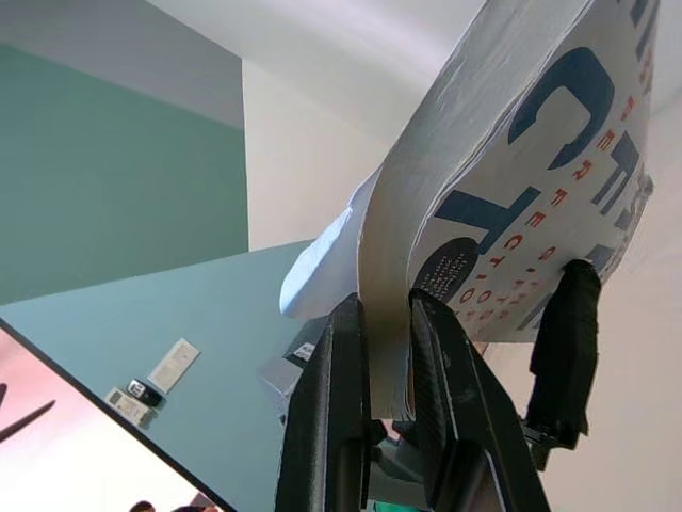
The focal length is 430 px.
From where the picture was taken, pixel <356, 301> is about 97 mm away.
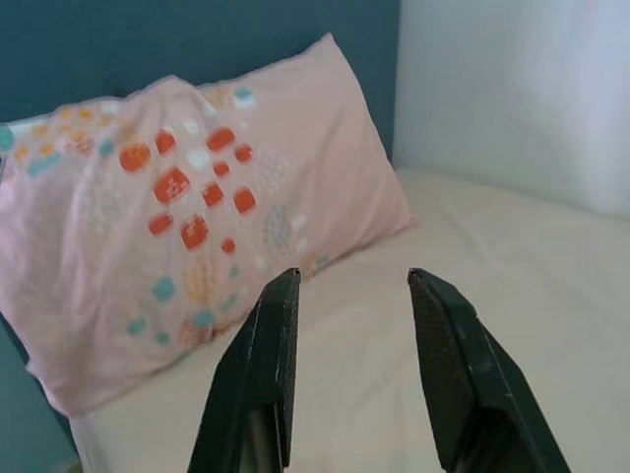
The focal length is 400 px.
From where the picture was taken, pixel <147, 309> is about 471 mm away.
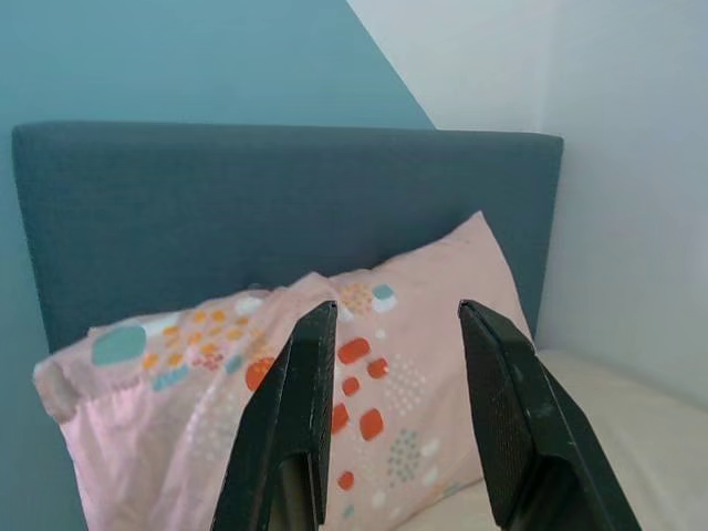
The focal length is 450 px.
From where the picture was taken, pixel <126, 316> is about 514 mm away.
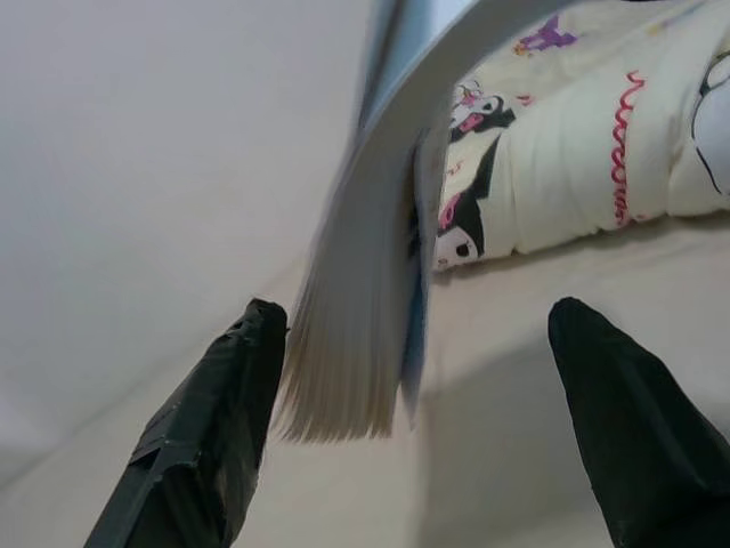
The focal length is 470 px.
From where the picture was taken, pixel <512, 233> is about 453 mm away.
